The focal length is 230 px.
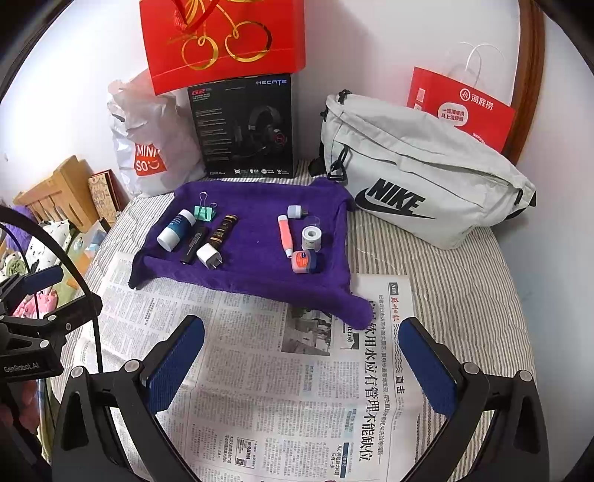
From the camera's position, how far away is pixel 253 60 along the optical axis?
27.7 cm

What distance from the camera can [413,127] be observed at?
0.302 meters

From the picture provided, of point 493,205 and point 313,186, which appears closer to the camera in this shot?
point 493,205

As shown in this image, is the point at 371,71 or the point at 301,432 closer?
the point at 301,432

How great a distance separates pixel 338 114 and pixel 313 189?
0.143 m

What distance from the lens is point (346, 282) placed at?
0.940 ft

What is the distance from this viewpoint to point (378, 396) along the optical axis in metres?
0.214

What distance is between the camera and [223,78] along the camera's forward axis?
1.007 feet

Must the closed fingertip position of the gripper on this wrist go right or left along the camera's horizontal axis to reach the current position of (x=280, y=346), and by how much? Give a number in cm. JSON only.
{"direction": "left", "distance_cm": 2.7}

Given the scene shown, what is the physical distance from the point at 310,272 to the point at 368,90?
40.9 centimetres

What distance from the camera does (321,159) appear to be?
49.1 centimetres

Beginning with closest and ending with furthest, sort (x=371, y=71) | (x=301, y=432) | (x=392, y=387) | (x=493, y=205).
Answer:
(x=301, y=432), (x=392, y=387), (x=493, y=205), (x=371, y=71)

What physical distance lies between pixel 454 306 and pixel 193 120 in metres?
0.626

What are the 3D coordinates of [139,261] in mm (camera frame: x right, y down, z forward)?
(-262, 16, 302)

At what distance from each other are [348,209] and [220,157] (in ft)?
0.987

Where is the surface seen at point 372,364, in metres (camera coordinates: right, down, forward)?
(0.087, 0.137, 0.245)

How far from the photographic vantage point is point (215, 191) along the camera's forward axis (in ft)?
1.404

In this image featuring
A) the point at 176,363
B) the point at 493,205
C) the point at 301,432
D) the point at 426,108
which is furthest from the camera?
the point at 426,108

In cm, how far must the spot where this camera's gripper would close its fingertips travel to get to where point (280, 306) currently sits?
17.8

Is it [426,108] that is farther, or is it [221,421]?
[426,108]

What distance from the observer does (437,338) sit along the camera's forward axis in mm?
260

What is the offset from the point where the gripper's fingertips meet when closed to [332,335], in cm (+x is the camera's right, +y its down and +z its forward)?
(3.8, 6.9, 14.5)

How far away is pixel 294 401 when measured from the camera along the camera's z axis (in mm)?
217

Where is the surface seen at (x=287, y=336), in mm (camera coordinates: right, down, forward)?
(-18, 107, 275)

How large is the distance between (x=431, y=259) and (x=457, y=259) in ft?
0.197

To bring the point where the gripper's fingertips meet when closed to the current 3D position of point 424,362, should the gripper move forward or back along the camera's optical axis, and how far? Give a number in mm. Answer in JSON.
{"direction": "back", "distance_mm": 52}

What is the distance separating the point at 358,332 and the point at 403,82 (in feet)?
1.652
